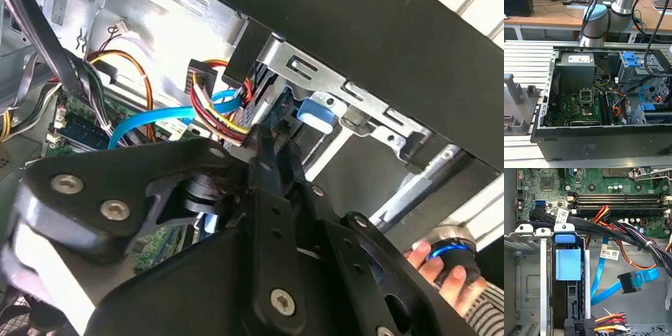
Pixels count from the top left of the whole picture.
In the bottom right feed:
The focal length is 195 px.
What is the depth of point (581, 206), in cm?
30.3
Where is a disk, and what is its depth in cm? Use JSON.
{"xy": [567, 263], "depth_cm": 16.4}
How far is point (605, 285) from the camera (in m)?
0.320
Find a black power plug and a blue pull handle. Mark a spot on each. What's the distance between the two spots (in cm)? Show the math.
Black power plug: pixel (573, 299), depth ≈ 16.7 cm
Blue pull handle: pixel (563, 238), depth ≈ 16.2 cm
Offset across the image ≈ 5.3 cm
Depth offset = 16.7 - 16.2 = 0.5 cm
Total distance = sqrt(offset across the image^2 + depth offset^2) = sqrt(5.3^2 + 0.5^2) = 5.3 cm
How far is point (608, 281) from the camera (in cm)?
32.0
